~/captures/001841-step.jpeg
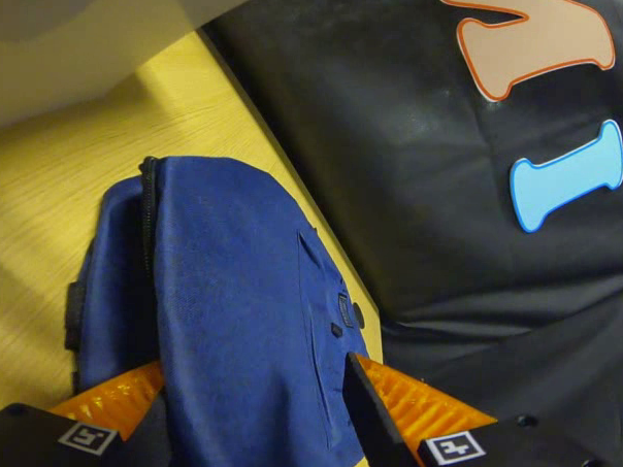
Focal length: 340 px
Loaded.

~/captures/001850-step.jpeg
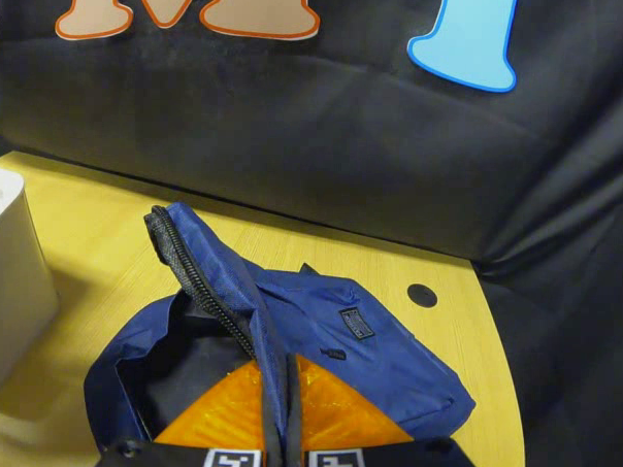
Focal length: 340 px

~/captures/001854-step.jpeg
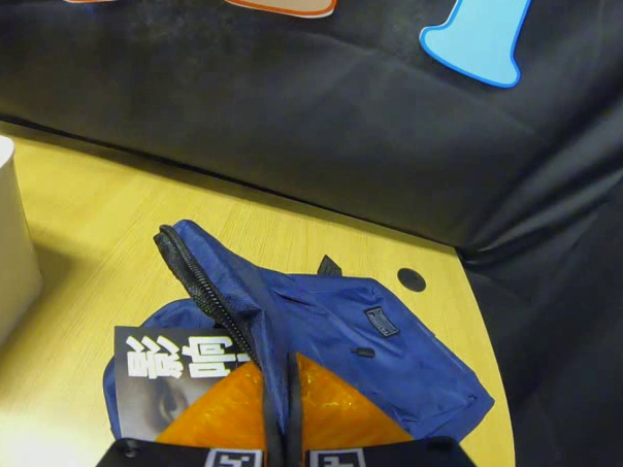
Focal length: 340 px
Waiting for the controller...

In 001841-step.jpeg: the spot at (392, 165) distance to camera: 0.51 m
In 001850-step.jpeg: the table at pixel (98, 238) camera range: 0.43 m
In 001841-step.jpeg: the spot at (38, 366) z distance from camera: 0.10 m
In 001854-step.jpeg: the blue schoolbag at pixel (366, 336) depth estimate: 0.38 m
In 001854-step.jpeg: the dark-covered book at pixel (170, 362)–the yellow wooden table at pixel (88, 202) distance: 0.32 m
